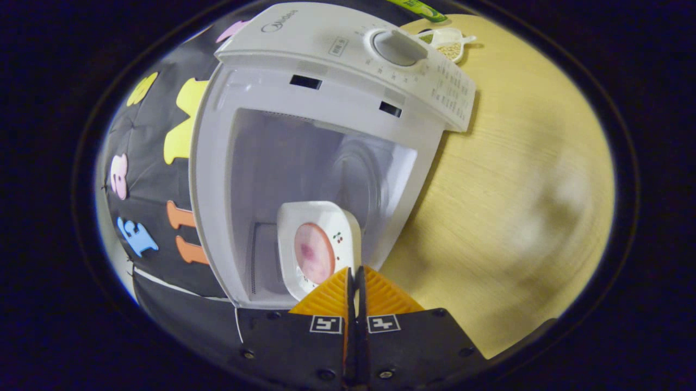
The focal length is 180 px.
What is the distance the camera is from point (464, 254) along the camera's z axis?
0.500 ft

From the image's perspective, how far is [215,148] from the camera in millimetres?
95

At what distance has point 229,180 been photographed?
11.6 centimetres

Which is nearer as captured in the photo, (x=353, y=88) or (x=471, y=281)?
(x=353, y=88)

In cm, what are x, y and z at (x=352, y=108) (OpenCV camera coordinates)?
(0.1, -7.9, 11.9)

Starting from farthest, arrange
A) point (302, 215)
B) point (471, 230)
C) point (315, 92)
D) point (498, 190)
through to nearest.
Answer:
point (302, 215)
point (471, 230)
point (498, 190)
point (315, 92)

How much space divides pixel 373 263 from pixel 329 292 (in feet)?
0.51

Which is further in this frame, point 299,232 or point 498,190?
point 299,232

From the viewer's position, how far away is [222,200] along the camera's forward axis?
116 millimetres

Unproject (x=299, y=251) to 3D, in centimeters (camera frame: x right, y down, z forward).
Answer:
(-6.7, 8.0, 21.4)

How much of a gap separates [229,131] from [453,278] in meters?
0.27

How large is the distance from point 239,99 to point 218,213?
4.21 inches

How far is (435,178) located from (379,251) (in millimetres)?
135

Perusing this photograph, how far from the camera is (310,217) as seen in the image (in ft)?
0.62

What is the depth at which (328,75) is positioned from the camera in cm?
9.0

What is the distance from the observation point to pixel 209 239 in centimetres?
12.3

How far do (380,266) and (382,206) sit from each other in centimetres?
11.7

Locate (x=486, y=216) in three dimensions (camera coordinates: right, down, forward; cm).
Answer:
(13.9, 2.2, 13.6)

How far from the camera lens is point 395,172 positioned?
0.660 ft

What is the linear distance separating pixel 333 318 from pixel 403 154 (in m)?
0.19

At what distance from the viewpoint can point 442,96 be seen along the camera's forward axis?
0.11 meters

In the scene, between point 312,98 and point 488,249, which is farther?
point 488,249

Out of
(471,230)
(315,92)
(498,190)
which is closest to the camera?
(315,92)
